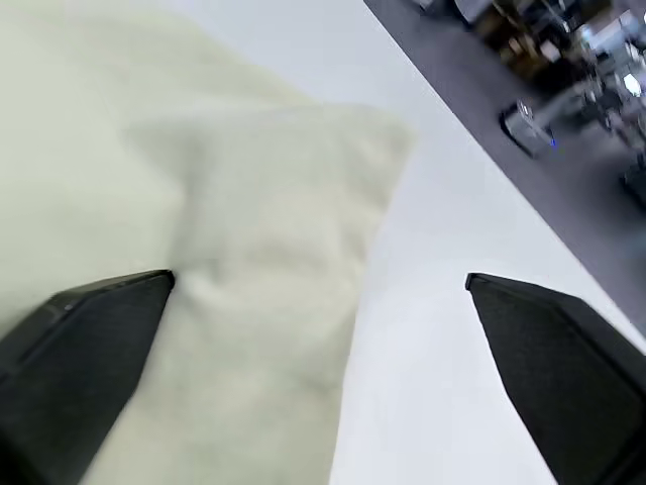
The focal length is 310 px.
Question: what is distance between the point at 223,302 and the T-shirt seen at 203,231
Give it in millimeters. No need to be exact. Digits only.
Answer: 27

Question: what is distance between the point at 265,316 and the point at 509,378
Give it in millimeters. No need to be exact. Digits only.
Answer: 72

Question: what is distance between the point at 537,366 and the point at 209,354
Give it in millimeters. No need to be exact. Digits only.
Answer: 86

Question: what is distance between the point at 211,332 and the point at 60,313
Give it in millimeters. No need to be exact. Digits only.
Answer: 41

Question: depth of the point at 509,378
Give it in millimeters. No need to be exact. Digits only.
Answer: 80

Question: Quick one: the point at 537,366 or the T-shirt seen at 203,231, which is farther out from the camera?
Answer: T-shirt seen at 203,231

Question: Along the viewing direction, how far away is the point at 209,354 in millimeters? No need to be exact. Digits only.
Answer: 92

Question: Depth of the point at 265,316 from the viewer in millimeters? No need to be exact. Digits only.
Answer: 103

